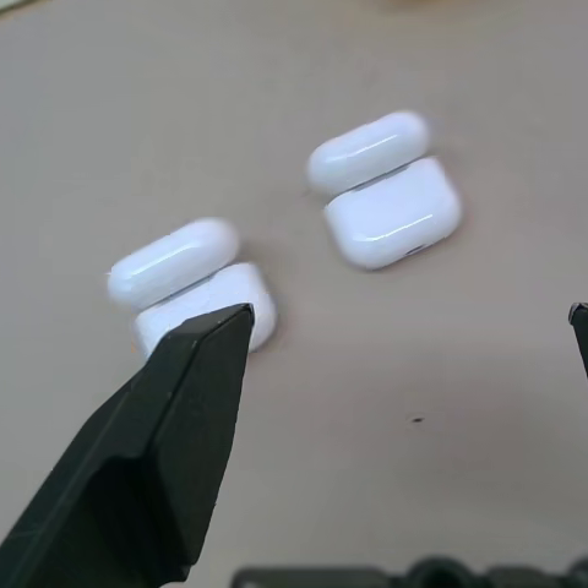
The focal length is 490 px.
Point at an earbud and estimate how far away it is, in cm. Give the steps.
Pixel: (395, 207)
Edge pixels: (357, 129), (412, 254)
Size in the image = sqrt((412 - 357)^2 + (254 - 129)^2) = 137 px
Actual size: about 5.2 cm
Depth = focal length * actual size / size in the image = 490 * 5.2 / 137 = 18.6 cm
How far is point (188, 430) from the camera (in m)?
0.067
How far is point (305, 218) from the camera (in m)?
0.203
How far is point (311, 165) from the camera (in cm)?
18.6
